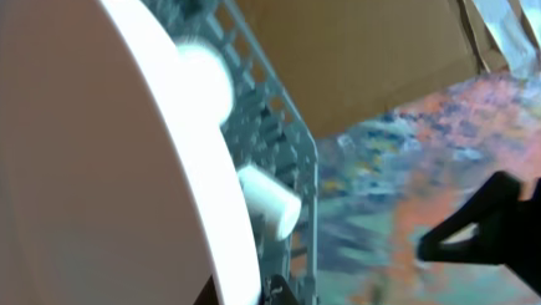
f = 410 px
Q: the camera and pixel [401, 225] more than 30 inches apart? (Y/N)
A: Y.
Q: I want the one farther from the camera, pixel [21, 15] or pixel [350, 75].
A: Pixel [350, 75].
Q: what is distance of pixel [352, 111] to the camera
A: 36.9 inches.
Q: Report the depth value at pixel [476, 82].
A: 35.0 inches.
